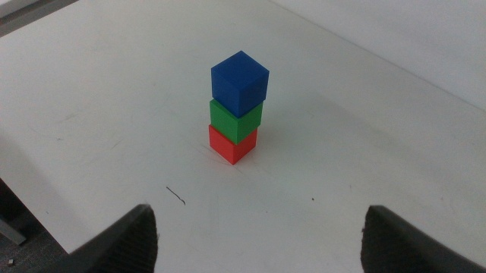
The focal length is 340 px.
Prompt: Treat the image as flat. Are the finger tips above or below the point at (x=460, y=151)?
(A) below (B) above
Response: (A) below

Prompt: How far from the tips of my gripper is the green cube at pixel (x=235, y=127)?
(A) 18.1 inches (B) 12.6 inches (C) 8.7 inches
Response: (B) 12.6 inches

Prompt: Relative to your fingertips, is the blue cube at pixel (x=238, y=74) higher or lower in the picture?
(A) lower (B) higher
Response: (B) higher

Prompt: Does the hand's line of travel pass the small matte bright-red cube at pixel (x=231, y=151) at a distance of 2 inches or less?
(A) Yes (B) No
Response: (B) No

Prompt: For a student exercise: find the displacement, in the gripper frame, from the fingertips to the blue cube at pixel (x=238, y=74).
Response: 0.5 inches left / 0.0 inches up / 11.4 inches forward

